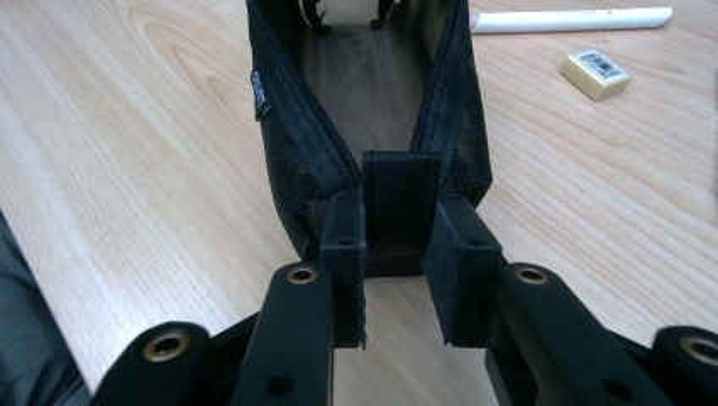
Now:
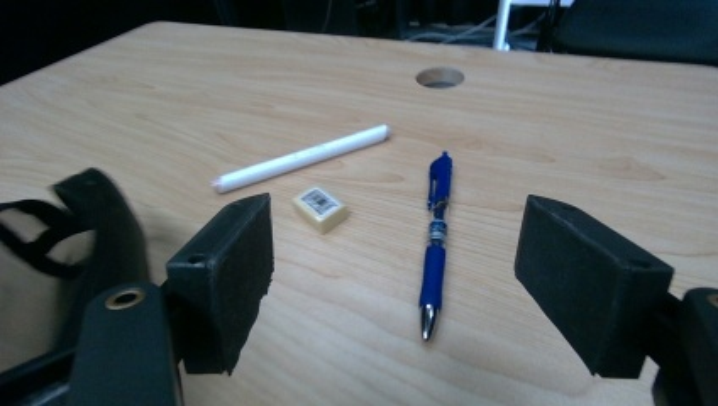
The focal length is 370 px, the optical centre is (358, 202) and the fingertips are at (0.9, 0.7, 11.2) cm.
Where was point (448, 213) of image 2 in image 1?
out of view
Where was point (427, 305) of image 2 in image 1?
out of view
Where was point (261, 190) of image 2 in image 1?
[516, 42]
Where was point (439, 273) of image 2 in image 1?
out of view
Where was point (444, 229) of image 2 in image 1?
out of view
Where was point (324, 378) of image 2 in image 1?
[615, 227]
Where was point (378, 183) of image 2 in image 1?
[653, 69]
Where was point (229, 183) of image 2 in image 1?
[485, 24]
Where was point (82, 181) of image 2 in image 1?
out of view
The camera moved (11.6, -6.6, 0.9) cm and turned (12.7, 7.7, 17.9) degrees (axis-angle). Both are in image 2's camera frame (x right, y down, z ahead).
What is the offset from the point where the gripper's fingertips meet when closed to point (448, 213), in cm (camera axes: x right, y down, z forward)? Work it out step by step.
Match in image 1: out of view, so can't triangulate
Depth ≈ 23.9 cm
Right of the camera = (x - centre x) · depth / focal length = (448 - 358) · 23.9 / 370 = 5.8 cm
Down from the camera = (y - centre y) · depth / focal length = (213 - 202) · 23.9 / 370 = 0.7 cm
From the fingertips = (right, down, depth) - fingertips = (5.8, 0.7, 23.9) - (0.9, 0.7, 11.2) = (4.9, 0.0, 12.7) cm
Is that point where the fingertips would close? no
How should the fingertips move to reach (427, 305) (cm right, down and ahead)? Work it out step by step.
Match in image 1: out of view, so can't triangulate
Depth ≈ 18.5 cm
Right of the camera = (x - centre x) · depth / focal length = (427 - 358) · 18.5 / 370 = 3.5 cm
Down from the camera = (y - centre y) · depth / focal length = (305 - 202) · 18.5 / 370 = 5.2 cm
From the fingertips = (right, down, depth) - fingertips = (3.5, 5.2, 18.5) - (0.9, 0.7, 11.2) = (2.6, 4.5, 7.3) cm
Is that point where the fingertips would close? no
